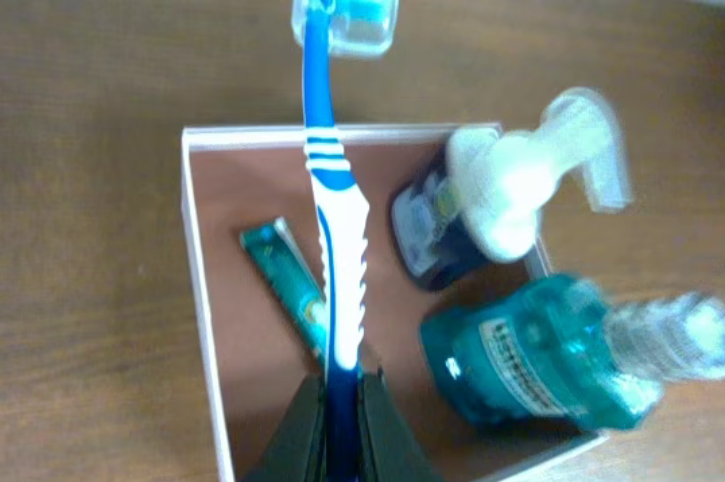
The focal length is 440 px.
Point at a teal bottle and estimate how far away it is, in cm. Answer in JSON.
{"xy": [550, 354], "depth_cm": 20.5}
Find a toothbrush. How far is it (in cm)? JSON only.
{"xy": [340, 201], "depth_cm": 9.1}
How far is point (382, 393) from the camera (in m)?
0.083
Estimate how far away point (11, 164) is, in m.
0.264
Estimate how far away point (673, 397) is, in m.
0.376
